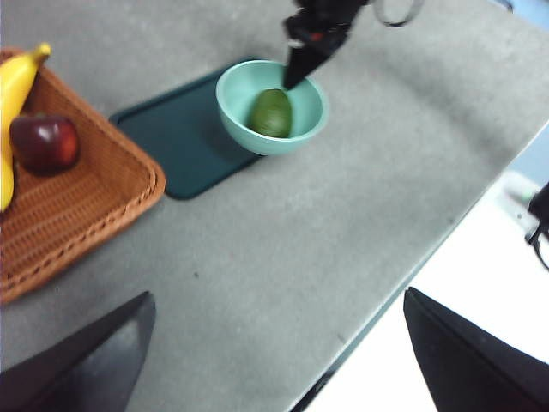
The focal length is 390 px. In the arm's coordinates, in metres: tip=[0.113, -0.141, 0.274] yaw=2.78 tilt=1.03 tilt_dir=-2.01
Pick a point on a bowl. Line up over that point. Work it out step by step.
Bowl: pixel (246, 79)
Spot straight below the gripper: below the picture
Gap right in the picture ≈ -0.022 m
Gap up in the picture ≈ 0.397 m
Picture right, in the arm's axes = (cos(yaw), sin(yaw)) = (cos(2.78), sin(2.78)) = (-0.935, 0.354)
Picture up, in the arm's axes = (-sin(yaw), cos(yaw)) = (-0.354, -0.935)
Move = gap right * picture right + gap up * picture up = -0.022 * (-0.935, 0.354) + 0.397 * (-0.354, -0.935) = (-0.120, -0.379) m
New position = tip + move = (0.113, -0.141) + (-0.120, -0.379) = (-0.007, -0.520) m
Length of the move = sqrt((-0.120)^2 + (-0.379)^2) = 0.398 m
Lined up before moving (within 0.02 m)? 0.398 >= 0.02, so no
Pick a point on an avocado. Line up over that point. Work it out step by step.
Avocado: pixel (271, 109)
Spot straight below the gripper: below the picture
Gap right in the picture ≈ 0.012 m
Gap up in the picture ≈ 0.351 m
Picture right, in the arm's axes = (cos(yaw), sin(yaw)) = (cos(2.78), sin(2.78)) = (-0.935, 0.354)
Picture up, in the arm's axes = (-sin(yaw), cos(yaw)) = (-0.354, -0.935)
Move = gap right * picture right + gap up * picture up = 0.012 * (-0.935, 0.354) + 0.351 * (-0.354, -0.935) = (-0.135, -0.324) m
New position = tip + move = (0.113, -0.141) + (-0.135, -0.324) = (-0.022, -0.465) m
Length of the move = sqrt((-0.135)^2 + (-0.324)^2) = 0.351 m
Lined up before moving (within 0.02 m)? 0.351 >= 0.02, so no
